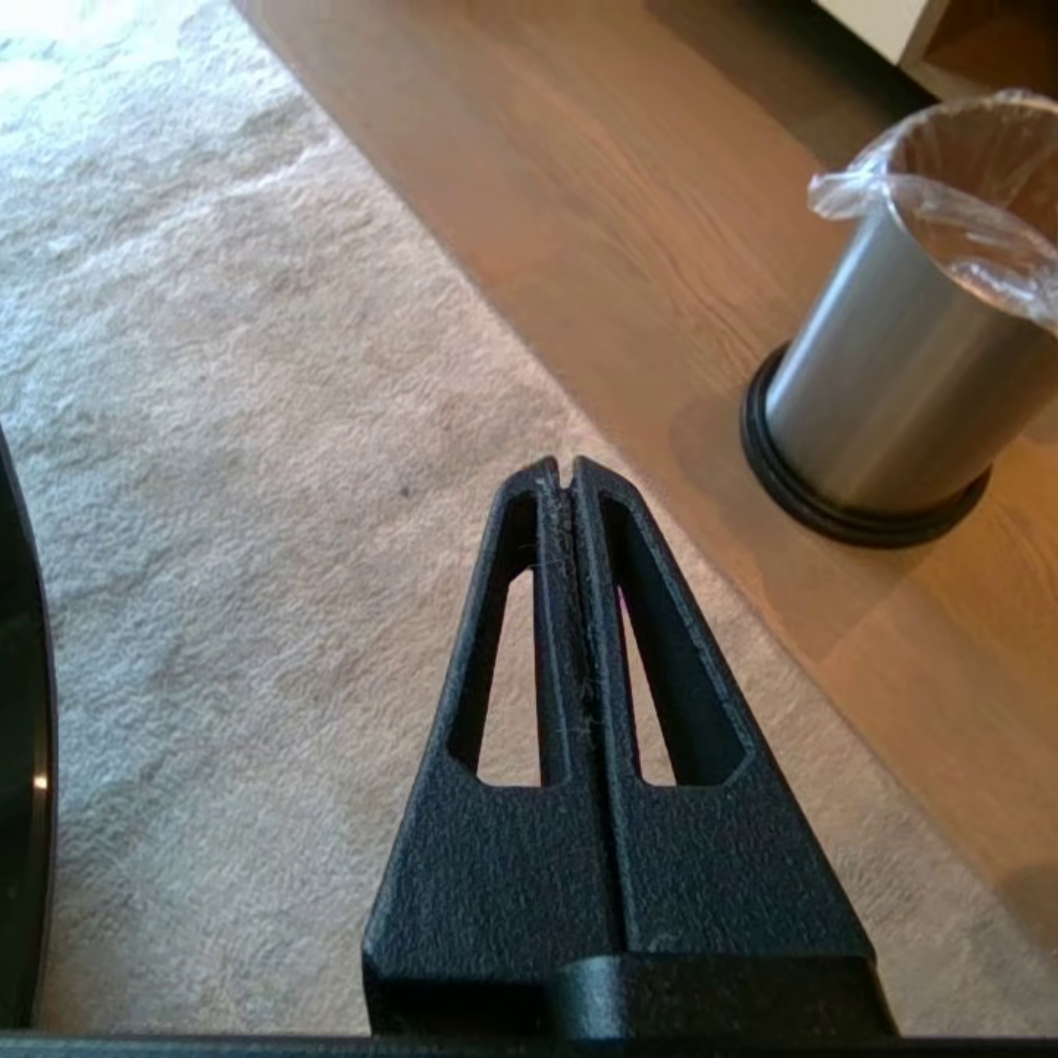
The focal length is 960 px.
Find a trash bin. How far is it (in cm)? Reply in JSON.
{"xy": [955, 196], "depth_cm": 57.0}
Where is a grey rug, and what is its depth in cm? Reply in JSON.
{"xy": [276, 401], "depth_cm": 89.4}
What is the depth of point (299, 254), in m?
0.973
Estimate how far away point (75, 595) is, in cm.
80.6
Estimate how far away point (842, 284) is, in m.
0.704
